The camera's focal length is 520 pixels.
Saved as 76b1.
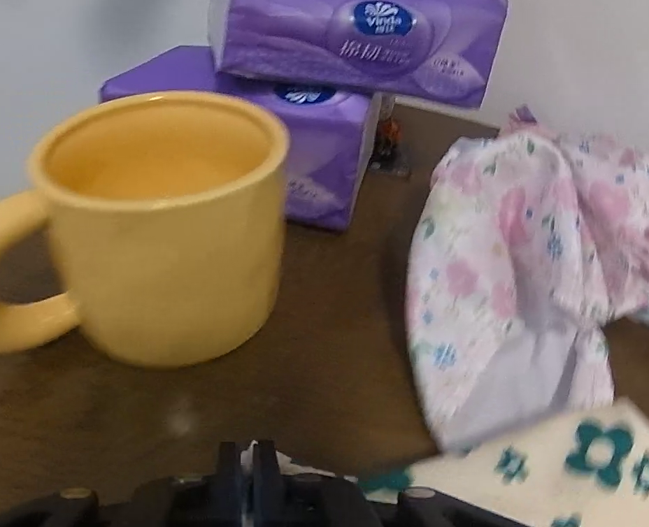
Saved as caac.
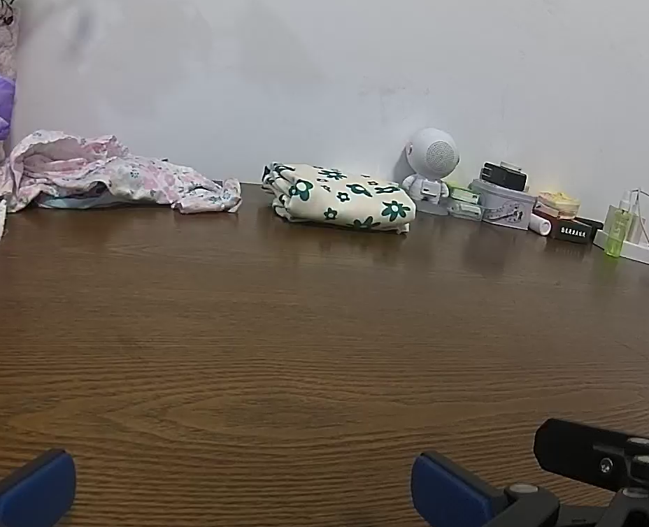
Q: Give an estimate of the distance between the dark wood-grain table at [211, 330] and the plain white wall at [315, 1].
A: Roughly 62.7 cm.
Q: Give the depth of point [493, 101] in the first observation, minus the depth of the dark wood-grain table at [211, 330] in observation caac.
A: 15.6 cm.
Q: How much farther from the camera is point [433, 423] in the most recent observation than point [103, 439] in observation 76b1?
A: 7.9 cm.
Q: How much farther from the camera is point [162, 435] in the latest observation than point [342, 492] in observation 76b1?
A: 10.0 cm.
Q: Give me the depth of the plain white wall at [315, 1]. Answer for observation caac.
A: Roughly 73.3 cm.
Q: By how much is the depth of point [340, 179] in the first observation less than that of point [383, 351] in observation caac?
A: 6.2 cm.
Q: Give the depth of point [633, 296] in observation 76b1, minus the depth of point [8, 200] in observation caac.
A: -19.3 cm.
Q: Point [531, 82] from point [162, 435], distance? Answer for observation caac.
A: Roughly 92.9 cm.
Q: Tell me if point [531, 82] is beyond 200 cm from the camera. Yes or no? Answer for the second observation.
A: No.
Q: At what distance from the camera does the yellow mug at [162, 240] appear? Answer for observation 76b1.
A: Roughly 16.0 cm.
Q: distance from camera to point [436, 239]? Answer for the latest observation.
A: Roughly 64.4 cm.
